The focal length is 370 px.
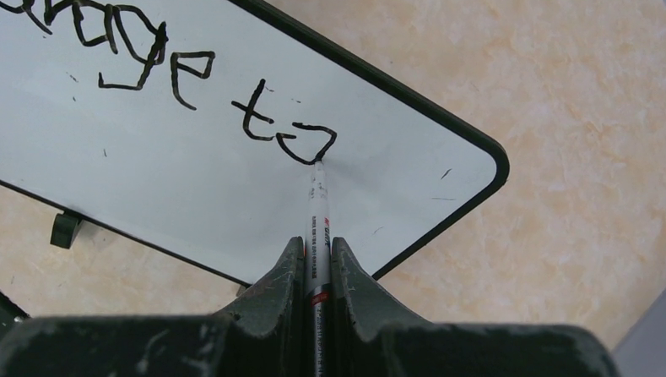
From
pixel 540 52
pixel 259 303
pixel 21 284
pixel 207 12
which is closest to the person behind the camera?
pixel 259 303

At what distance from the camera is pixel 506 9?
0.380m

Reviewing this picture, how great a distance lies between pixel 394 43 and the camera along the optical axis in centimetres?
34.8

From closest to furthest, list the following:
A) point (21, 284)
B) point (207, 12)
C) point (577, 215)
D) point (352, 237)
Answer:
point (207, 12), point (352, 237), point (21, 284), point (577, 215)

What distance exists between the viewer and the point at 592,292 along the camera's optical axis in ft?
1.416

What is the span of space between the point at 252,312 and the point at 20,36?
7.26 inches

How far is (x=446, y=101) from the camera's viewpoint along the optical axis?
0.366 metres

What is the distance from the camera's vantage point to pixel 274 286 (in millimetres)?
87

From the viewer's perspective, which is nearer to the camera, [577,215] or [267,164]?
[267,164]

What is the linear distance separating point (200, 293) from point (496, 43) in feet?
1.242

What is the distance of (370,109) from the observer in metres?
0.160

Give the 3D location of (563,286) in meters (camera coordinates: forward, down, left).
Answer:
(0.419, 0.114, -0.267)

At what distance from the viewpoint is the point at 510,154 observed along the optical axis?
390 millimetres

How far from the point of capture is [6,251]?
0.274 m

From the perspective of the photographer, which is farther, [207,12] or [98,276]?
[98,276]

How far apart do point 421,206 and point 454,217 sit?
0.064ft

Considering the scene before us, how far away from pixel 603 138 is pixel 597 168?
36mm

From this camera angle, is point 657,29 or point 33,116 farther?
point 657,29

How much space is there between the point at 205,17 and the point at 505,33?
0.344 m

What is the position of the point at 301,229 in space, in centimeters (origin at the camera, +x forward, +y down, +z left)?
(23.0, 2.6, 2.0)

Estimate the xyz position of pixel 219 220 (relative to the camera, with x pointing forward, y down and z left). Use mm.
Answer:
(238, 21, 74)

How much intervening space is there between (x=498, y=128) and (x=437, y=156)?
0.251 meters

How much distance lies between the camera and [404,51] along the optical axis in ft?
1.153
